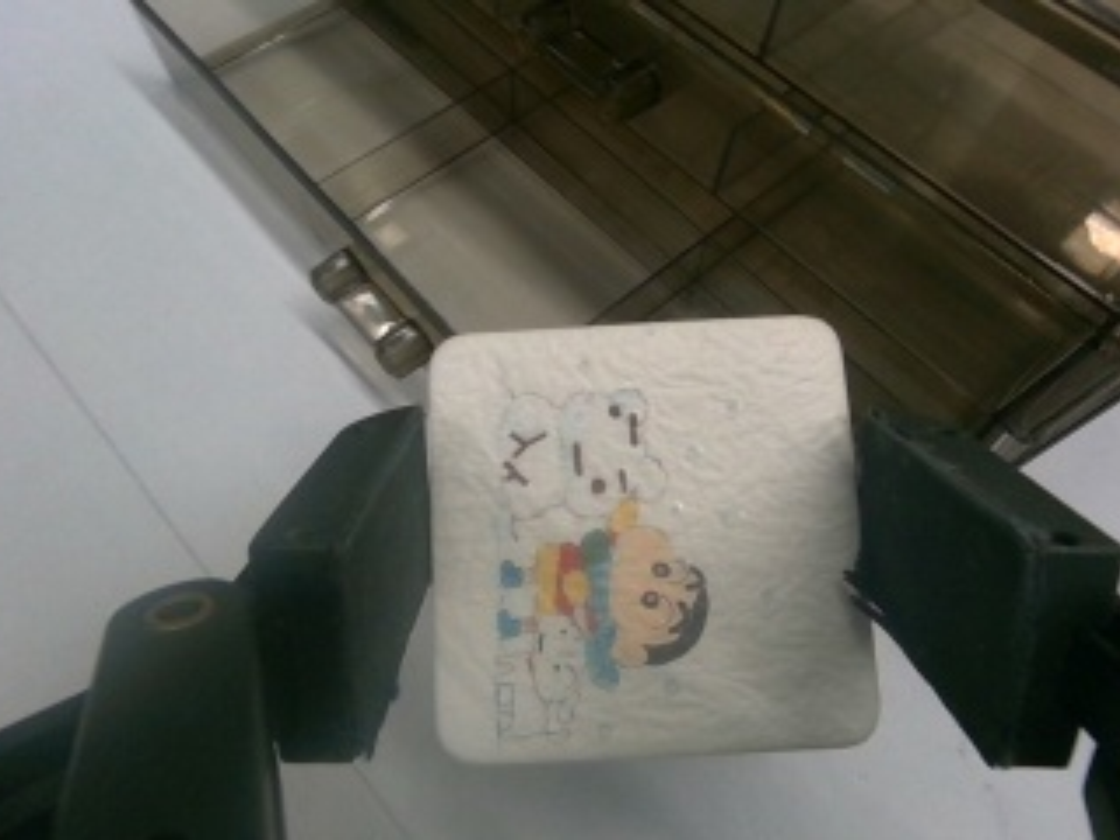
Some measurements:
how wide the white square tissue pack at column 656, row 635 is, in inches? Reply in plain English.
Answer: Around 2 inches, I'd say.
